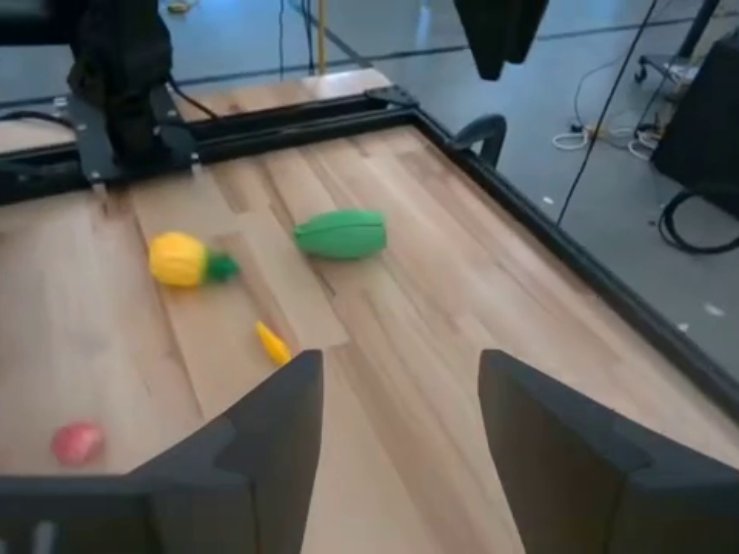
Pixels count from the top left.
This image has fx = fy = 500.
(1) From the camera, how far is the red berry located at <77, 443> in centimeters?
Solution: 32.9 cm
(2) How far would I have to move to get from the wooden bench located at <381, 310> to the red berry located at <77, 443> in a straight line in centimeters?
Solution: 26.1 cm
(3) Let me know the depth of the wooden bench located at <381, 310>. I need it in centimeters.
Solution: 46.5 cm
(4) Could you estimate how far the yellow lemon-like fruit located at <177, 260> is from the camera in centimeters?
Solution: 43.6 cm
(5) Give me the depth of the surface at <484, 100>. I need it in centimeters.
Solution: 270.8 cm
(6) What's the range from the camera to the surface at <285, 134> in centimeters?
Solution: 63.8 cm
